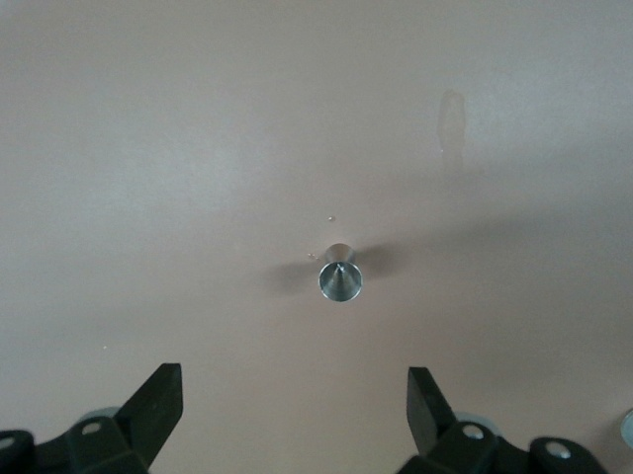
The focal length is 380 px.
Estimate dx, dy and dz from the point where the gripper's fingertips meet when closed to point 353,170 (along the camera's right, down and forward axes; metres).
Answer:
(0.056, -0.158, 0.351)

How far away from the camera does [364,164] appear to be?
0.514 m

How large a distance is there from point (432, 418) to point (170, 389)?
0.094m

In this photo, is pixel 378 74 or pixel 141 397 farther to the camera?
pixel 378 74

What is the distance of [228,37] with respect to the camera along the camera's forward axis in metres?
0.490

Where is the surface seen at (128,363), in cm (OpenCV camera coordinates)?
(-28.8, 18.5, 57.2)

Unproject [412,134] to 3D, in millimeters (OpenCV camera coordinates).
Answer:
(123, -141, 506)

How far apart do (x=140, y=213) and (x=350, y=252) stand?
0.297 m

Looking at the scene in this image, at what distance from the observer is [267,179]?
1.707 feet

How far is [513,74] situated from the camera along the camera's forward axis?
0.490 metres

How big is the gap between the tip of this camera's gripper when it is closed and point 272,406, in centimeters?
46.0

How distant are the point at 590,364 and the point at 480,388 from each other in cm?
16.4

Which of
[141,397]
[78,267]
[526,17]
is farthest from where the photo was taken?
[78,267]

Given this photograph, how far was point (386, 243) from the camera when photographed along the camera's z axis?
532 millimetres

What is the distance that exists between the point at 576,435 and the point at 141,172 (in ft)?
2.446

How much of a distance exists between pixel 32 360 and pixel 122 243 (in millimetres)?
240

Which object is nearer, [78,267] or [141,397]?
[141,397]

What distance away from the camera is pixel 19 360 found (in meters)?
0.577

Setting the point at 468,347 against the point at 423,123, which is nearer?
the point at 423,123

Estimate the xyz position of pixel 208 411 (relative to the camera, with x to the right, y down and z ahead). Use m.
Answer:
(-0.170, 0.261, 0.583)

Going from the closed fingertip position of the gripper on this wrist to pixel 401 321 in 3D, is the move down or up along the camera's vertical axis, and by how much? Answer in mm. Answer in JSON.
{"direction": "down", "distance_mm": 53}

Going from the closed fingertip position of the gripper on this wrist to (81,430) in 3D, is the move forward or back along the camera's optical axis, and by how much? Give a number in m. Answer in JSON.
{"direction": "back", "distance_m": 0.055}

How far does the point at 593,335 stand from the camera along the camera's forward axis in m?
0.549

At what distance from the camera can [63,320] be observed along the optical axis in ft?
1.848

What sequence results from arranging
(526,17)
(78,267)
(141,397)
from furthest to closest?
(78,267)
(526,17)
(141,397)

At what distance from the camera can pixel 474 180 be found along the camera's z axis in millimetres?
515

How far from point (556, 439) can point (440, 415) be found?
34mm
